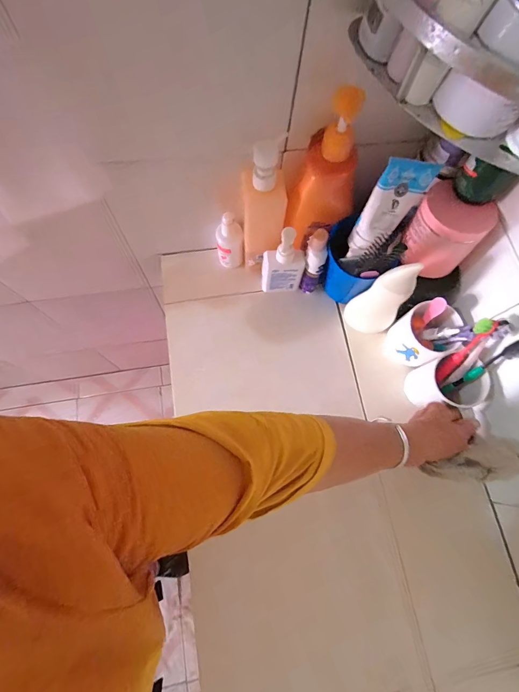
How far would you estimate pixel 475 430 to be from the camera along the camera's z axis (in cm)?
44.8

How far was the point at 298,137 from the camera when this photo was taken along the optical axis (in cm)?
43.3

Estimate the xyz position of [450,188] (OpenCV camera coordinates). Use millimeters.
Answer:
(242, -200, 430)

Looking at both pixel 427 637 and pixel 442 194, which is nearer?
pixel 442 194

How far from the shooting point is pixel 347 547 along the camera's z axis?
61.5cm

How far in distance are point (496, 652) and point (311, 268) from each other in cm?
60.1

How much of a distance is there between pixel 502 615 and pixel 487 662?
65 mm

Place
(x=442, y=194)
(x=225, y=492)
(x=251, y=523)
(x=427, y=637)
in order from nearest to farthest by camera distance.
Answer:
(x=225, y=492)
(x=442, y=194)
(x=427, y=637)
(x=251, y=523)

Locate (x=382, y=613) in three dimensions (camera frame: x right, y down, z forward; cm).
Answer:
(19.0, 41.5, 52.5)

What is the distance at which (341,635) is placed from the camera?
51.8cm

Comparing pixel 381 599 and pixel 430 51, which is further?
pixel 381 599

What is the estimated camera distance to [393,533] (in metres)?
0.601

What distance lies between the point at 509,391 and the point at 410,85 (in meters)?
0.384

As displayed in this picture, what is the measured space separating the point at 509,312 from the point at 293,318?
0.297m

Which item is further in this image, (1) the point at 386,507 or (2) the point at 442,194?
(1) the point at 386,507

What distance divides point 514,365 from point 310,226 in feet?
1.076

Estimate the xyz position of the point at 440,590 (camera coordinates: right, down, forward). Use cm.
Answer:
(28.8, 38.8, 53.8)

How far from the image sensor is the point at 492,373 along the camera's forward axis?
458mm

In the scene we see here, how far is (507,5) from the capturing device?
0.207m

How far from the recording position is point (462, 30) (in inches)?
8.81

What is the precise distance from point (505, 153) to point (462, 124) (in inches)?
1.74

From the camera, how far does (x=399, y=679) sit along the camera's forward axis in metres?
0.451

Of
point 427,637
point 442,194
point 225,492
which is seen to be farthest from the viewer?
point 427,637
